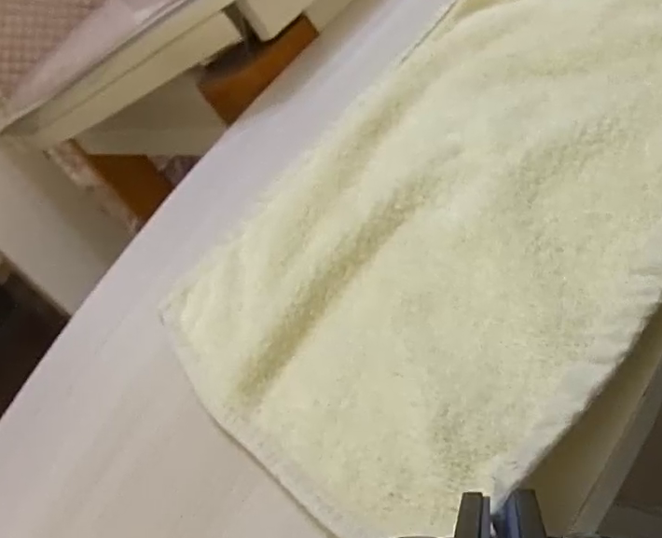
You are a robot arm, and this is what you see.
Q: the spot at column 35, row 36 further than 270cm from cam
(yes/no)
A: No
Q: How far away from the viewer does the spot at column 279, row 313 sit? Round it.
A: ~29cm
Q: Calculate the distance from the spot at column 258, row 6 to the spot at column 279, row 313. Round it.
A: ~30cm
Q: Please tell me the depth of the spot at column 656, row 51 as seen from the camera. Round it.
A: ~24cm
